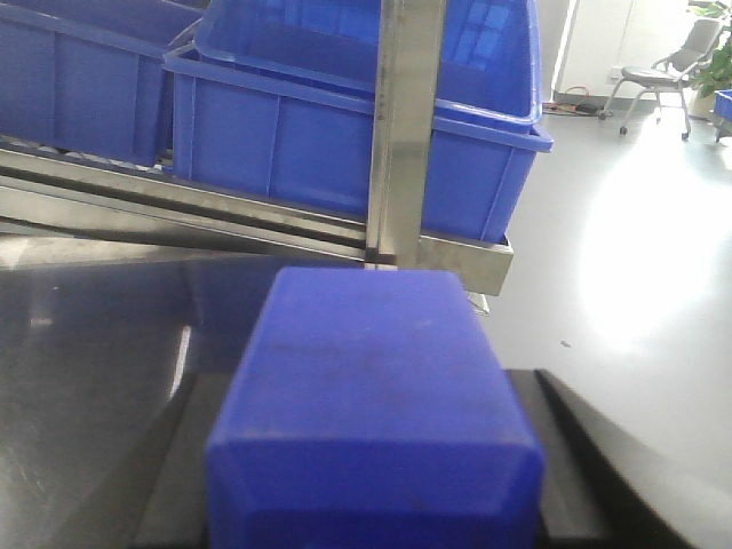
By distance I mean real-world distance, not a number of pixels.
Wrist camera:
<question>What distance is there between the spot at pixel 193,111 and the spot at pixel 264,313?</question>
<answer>25.4 inches.</answer>
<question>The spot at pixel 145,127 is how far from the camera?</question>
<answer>29.6 inches.</answer>
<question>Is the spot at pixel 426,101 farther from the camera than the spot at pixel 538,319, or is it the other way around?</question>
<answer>The spot at pixel 538,319.</answer>
